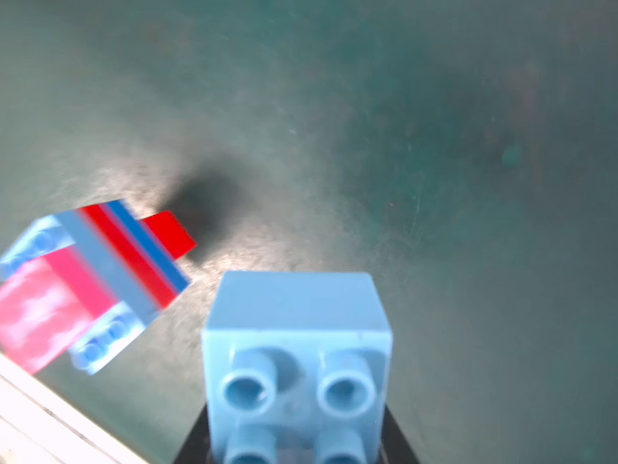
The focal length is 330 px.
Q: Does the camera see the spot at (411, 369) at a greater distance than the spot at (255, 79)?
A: yes
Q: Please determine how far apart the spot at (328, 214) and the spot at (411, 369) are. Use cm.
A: about 12.5 cm
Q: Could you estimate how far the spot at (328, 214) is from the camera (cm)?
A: about 24.3 cm
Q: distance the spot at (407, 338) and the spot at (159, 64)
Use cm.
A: about 25.8 cm
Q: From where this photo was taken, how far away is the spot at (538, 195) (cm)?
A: about 24.2 cm
